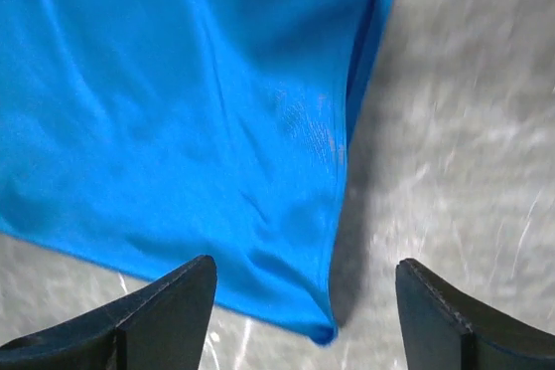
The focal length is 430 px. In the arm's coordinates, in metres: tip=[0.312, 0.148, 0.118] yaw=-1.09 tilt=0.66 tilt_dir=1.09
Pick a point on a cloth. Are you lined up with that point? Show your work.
Cloth: pixel (126, 105)
Where the gripper would land if lowered straight down: (393, 183)
Gap right in the picture ~ -0.185 m
Gap up in the picture ~ 0.037 m
Picture right, in the arm's axes = (cos(yaw), sin(yaw)) = (cos(-1.09), sin(-1.09)) = (0.462, -0.887)
Picture up, in the arm's axes = (-sin(yaw), cos(yaw)) = (0.887, 0.462)
Move = gap right * picture right + gap up * picture up = -0.185 * (0.462, -0.887) + 0.037 * (0.887, 0.462) = (-0.053, 0.181) m
Goal = tip + move = (0.312, 0.148) + (-0.053, 0.181) = (0.259, 0.329) m
Distance to move = sqrt((-0.053)**2 + 0.181**2) = 0.189 m
Lined up (within 0.02 m)? 0.189 >= 0.02, so no
